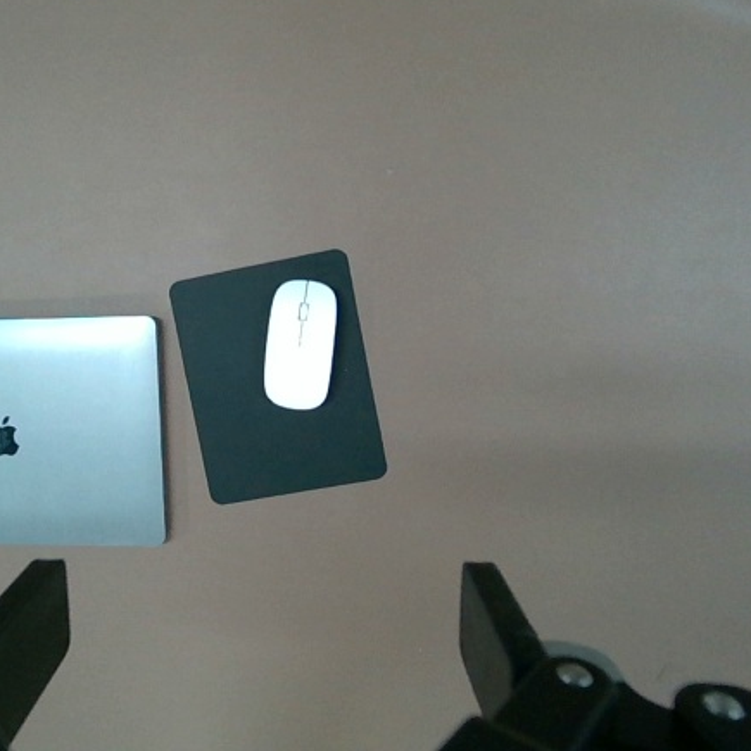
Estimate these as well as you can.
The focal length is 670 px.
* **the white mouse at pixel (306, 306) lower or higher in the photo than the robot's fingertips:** Higher.
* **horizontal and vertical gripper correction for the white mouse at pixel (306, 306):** Right by 10 millimeters, up by 58 millimeters.
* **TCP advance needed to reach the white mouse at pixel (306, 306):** 424 millimeters.
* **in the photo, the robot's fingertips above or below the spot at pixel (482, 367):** Below.
